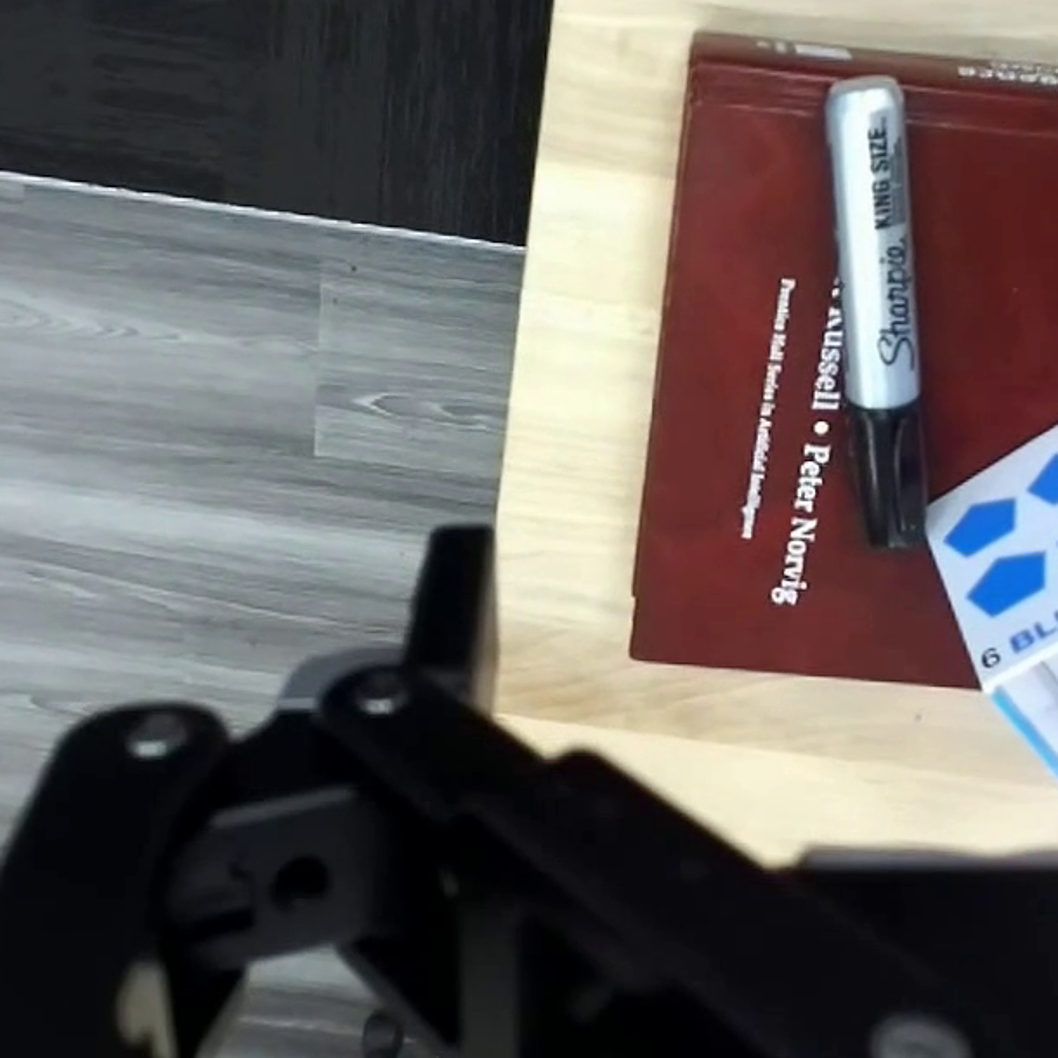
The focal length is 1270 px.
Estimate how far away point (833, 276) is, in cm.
36.9
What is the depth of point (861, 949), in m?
0.076
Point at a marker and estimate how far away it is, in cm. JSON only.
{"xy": [862, 99], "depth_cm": 32.7}
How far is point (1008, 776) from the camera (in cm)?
49.2
